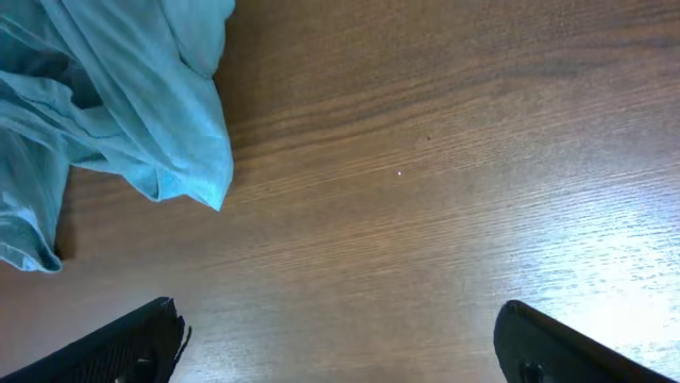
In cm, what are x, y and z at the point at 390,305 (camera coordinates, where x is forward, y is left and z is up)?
(26.3, -4.1, -8.8)

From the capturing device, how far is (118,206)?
289 mm

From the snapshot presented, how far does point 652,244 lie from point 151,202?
1.197ft

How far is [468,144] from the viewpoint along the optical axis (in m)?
0.232

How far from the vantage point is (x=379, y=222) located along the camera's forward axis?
0.828 feet

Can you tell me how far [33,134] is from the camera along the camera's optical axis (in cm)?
26.1

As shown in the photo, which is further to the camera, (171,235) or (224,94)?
(171,235)

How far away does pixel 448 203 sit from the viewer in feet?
0.791

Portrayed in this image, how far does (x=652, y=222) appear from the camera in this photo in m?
0.221

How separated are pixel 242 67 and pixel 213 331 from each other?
218 millimetres

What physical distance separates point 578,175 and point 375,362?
20.1 centimetres

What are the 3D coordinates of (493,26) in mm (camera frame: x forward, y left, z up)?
(216, -99, 104)

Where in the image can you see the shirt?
[128,96]

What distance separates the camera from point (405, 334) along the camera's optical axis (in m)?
0.265

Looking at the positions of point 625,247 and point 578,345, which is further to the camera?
point 625,247

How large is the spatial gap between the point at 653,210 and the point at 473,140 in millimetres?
122

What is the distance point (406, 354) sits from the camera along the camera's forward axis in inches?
10.55
